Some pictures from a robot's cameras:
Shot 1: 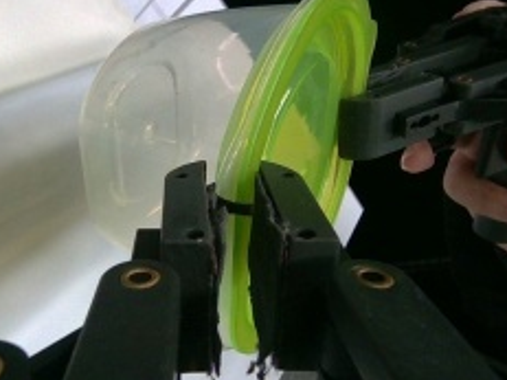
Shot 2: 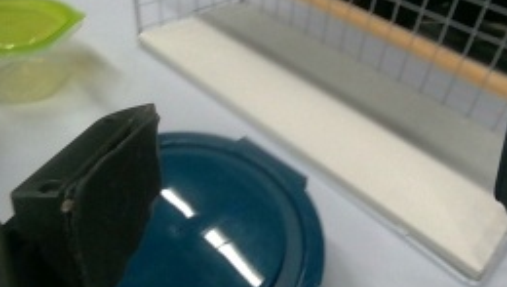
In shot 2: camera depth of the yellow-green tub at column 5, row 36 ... 0.36 metres
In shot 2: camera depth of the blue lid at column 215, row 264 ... 0.20 metres
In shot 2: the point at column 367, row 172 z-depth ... 0.33 metres
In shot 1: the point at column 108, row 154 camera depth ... 0.16 metres
